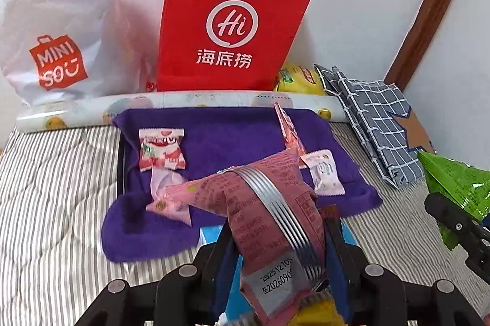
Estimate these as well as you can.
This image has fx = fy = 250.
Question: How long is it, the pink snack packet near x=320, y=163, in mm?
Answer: 72 mm

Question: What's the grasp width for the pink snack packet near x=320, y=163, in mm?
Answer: 39 mm

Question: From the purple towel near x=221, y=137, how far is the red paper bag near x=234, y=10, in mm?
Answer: 203 mm

